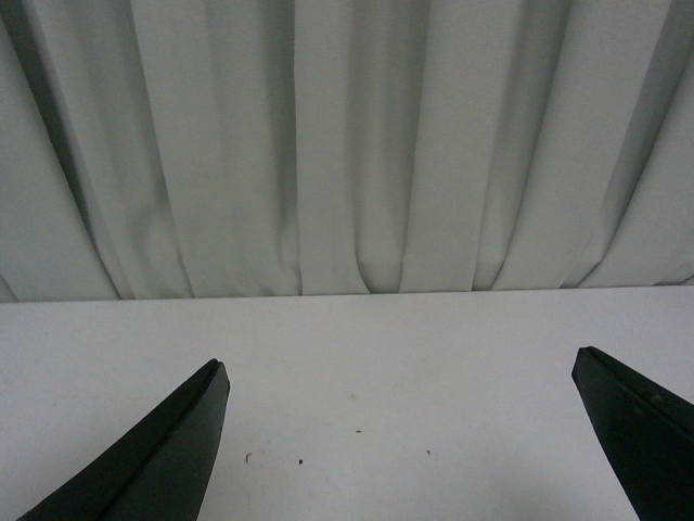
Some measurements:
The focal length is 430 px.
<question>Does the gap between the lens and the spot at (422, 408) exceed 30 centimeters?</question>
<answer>Yes.</answer>
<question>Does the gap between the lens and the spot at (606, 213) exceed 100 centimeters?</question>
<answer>No.</answer>
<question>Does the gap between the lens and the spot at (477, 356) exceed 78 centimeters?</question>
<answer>No.</answer>
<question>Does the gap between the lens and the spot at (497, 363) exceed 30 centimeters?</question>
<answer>Yes.</answer>
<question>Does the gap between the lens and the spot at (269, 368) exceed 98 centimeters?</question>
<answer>No.</answer>
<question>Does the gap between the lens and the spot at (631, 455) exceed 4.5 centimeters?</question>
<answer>Yes.</answer>
